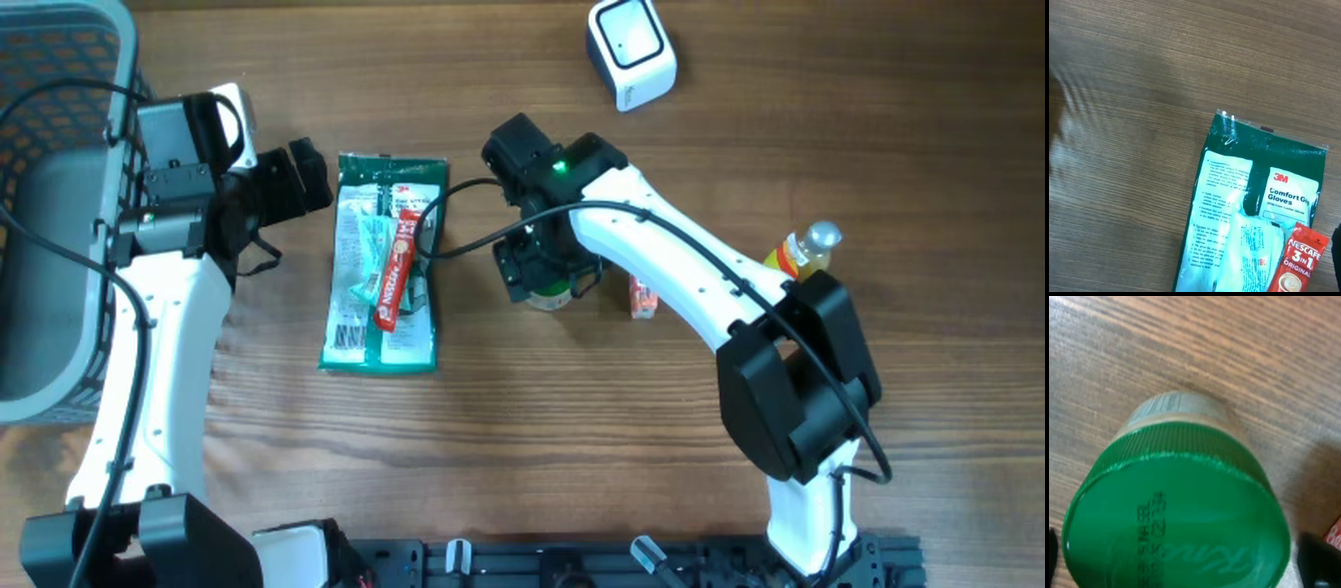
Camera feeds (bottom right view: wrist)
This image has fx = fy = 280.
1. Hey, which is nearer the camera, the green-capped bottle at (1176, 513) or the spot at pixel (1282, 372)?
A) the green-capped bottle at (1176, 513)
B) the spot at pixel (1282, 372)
A
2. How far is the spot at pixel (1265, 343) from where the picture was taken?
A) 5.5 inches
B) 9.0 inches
A
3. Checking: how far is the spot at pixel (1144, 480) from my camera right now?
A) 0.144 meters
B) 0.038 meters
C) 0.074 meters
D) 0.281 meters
C
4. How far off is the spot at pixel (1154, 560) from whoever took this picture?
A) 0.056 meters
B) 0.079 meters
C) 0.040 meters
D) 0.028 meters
B
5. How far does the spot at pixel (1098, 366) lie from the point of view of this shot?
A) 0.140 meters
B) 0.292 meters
A
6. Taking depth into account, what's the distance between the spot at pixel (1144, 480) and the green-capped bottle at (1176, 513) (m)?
0.013 meters
